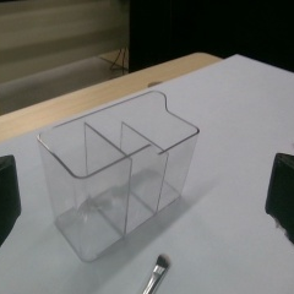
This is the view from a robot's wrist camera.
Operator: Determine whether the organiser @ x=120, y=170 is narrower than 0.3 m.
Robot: Yes
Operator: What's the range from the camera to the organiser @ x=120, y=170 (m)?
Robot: ~0.182 m
